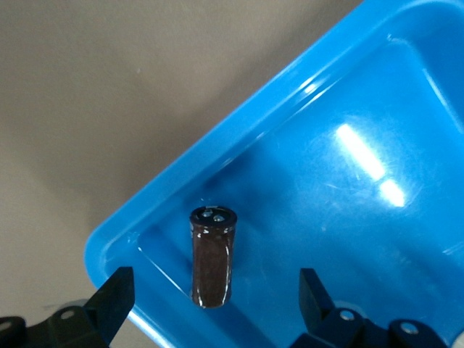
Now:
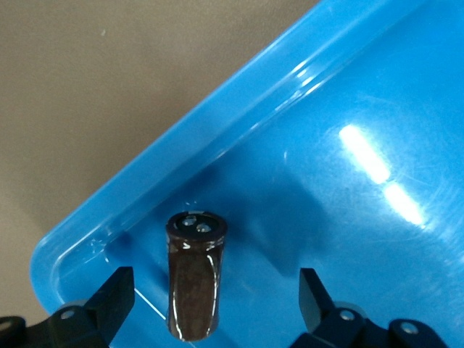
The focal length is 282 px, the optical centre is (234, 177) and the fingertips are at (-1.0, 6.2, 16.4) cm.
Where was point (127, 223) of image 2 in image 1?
[157, 217]
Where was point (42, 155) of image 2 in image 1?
[86, 165]
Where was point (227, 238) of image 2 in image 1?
[237, 225]
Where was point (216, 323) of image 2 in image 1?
[229, 294]
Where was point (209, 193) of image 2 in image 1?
[222, 191]
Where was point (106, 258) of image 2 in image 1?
[138, 247]
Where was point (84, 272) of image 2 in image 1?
[123, 257]
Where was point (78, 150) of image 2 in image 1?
[117, 161]
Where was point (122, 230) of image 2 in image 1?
[152, 223]
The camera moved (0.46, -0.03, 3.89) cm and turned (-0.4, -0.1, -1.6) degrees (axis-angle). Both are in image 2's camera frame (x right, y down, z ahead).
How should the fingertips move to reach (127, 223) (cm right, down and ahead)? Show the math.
Match in image 1: (157, 217)
Lens distortion: small
With the camera's turn undone = (157, 217) rotated by (0.4, 0.1, 1.6) degrees = (157, 213)
Parallax in x = 157 - 127 = 30 px
Pixels from centre = 157 - 234 = -77 px
Depth = (focal length * move right - pixels from centre * move ahead) / parallax = (282 * 0.46 - (-77) * 3.89) / 30 = (129.72 - (-299.53)) / 30 = 429.25 / 30 = 14.3 cm
Right of the camera = (x - centre x) * depth / focal length = (127 - 234) * 14.3 / 282 = -5.4 cm
Down from the camera = (y - centre y) * depth / focal length = (223 - 177) * 14.3 / 282 = 2.3 cm
Offset = (right, down, depth) - fingertips = (-5.4, 2.3, 14.3) - (-1.0, 6.2, 16.4) = (-4.4, -3.9, -2.1) cm
If I closed now, would that point be between the fingertips? no
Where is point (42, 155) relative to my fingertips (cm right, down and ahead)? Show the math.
Match in image 1: (86, 165)
Lens distortion: small
With the camera's turn undone = (86, 165) rotated by (0.4, 0.1, 1.6) degrees = (87, 159)
Parallax in x = 87 - 42 = 45 px
Pixels from centre = 87 - 234 = -147 px
Depth = (focal length * move right - pixels from centre * move ahead) / parallax = (282 * 0.46 - (-147) * 3.89) / 45 = (129.72 - (-571.83)) / 45 = 701.55 / 45 = 15.6 cm
Right of the camera = (x - centre x) * depth / focal length = (42 - 234) * 15.6 / 282 = -10.6 cm
Down from the camera = (y - centre y) * depth / focal length = (155 - 177) * 15.6 / 282 = -1.2 cm
Offset = (right, down, depth) - fingertips = (-10.6, -1.2, 15.6) - (-1.0, 6.2, 16.4) = (-9.6, -7.4, -0.8) cm
If I closed now, would that point be between the fingertips? no
